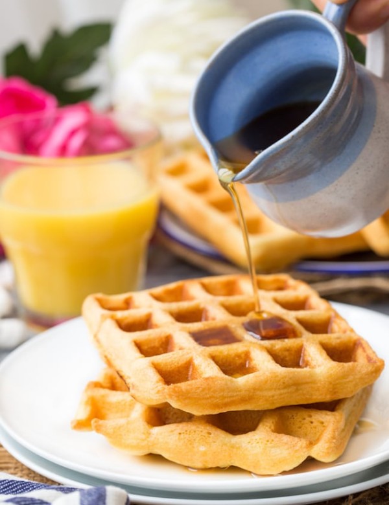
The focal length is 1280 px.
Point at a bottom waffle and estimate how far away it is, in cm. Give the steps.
Pixel: (220, 430)
Edges: (74, 420), (347, 438)
Size in the image = √((347 − 74)² + (438 − 420)²) = 274 px
Real size ≈ 11.0 cm
Depth = focal length × real size ÷ size in the image = 1280 × 11.0 ÷ 274 = 51.4 cm
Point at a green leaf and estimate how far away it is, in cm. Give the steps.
Pixel: (61, 61)
Edges: (7, 74), (108, 39)
Size in the image = √((108 − 7)² + (74 − 39)²) = 107 px
Real size ≈ 8.1 cm
Depth = focal length × real size ÷ size in the image = 1280 × 8.1 ÷ 107 = 96.9 cm
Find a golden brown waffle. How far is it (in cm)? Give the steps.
Pixel: (223, 352)
Edges: (91, 331), (381, 360)
Size in the image = √((381 − 91)² + (360 − 331)²) = 291 px
Real size ≈ 12.4 cm
Depth = focal length × real size ÷ size in the image = 1280 × 12.4 ÷ 291 = 54.5 cm
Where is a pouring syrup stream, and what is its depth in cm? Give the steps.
Pixel: (234, 195)
Edges: (225, 166), (260, 313)
Size in the image = √((260 − 225)² + (313 − 166)²) = 151 px
Real size ≈ 6.5 cm
Depth = focal length × real size ÷ size in the image = 1280 × 6.5 ÷ 151 = 55.1 cm
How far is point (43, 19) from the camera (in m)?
1.334
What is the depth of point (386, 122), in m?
0.544
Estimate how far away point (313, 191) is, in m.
0.542
